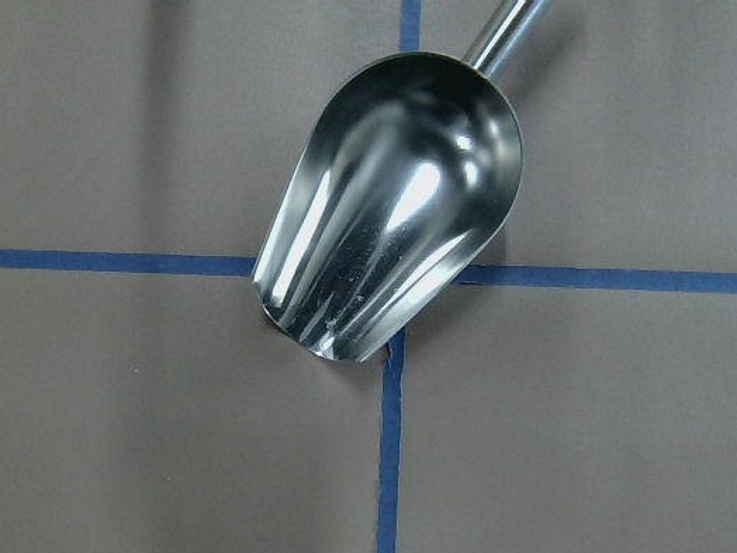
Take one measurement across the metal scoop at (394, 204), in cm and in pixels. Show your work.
Actual span ≈ 15.8 cm
Endpoints: (323, 358), (467, 51)
Apparent span = √((467 − 323)² + (358 − 51)²) = 339 px
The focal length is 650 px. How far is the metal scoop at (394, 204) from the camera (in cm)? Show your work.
Distance = focal length × actual span ÷ apparent span = 650 × 15.8 ÷ 339 = 30.3 cm
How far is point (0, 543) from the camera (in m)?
0.342
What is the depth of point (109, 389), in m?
0.341
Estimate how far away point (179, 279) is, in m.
0.341
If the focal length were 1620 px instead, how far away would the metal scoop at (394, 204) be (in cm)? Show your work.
Distance = focal length × actual span ÷ apparent span = 1620 × 15.8 ÷ 339 = 75.5 cm
